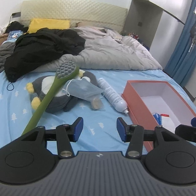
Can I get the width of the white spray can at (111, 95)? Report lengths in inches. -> 2.3 in.
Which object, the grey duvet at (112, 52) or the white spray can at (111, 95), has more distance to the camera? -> The grey duvet.
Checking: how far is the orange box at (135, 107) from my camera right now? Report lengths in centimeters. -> 47.4 cm.
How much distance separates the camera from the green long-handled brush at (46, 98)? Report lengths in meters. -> 0.384 m.
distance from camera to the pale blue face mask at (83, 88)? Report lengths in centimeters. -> 47.0 cm.
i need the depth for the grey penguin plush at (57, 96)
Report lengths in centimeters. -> 41.8 cm.
